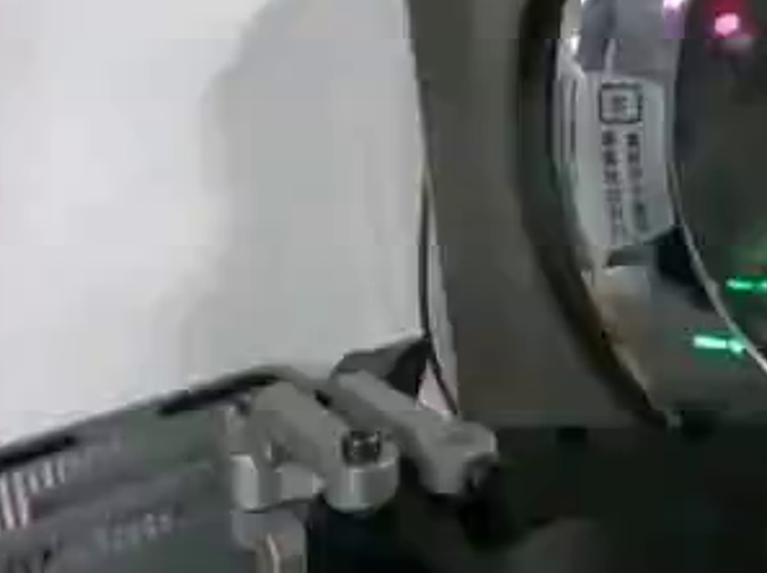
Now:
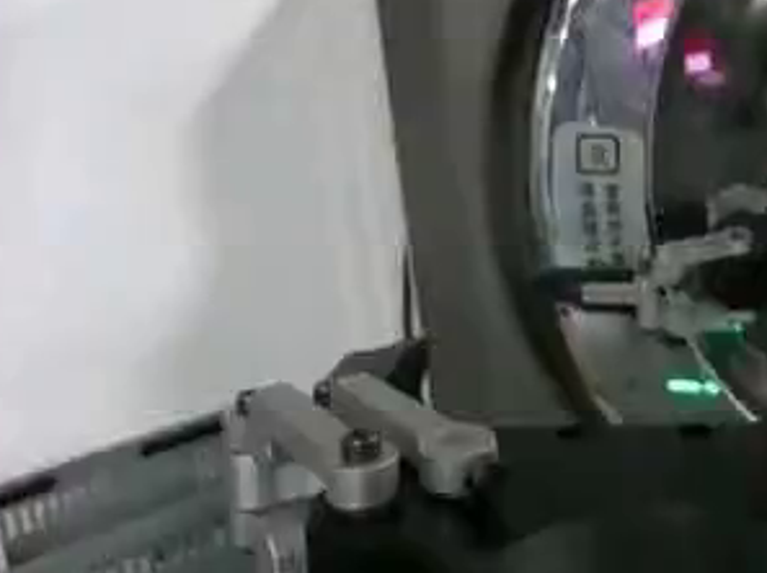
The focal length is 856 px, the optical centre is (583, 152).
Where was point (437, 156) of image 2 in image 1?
[461, 111]
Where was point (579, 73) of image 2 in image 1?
[606, 33]
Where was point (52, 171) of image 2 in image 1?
[72, 133]
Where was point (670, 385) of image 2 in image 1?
[696, 342]
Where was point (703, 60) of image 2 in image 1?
[731, 21]
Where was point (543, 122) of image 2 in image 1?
[568, 79]
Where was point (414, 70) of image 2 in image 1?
[438, 25]
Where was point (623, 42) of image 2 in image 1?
out of view
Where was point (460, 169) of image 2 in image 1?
[484, 125]
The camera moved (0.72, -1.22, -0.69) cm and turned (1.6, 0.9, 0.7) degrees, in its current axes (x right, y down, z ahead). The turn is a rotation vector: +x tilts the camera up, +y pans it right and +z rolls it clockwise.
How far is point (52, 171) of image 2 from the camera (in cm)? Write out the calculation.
In image 1: (72, 133)
Lens distortion: small
With the camera's turn undone = (72, 133) rotated by (-1.6, -0.9, -0.7) degrees = (54, 163)
Shift in y = 163 − 171 = -8 px, too small to triangulate
Estimated depth ≈ 136.6 cm
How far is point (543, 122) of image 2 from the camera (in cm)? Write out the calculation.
In image 1: (568, 79)
Lens distortion: small
With the camera's turn undone = (568, 79) rotated by (-1.6, -0.9, -0.7) degrees = (554, 103)
Shift in y = 103 − 122 = -19 px
Pixels from centre = 103 − 152 = -49 px
Depth = (focal length × move down − pixels from centre × move ahead) ÷ shift = (856 × (-1.22) − (-49) × (-0.69)) ÷ (-19) = (-1044.32 − 33.81) ÷ (-19) = -1078.13 ÷ (-19) = 56.7 cm
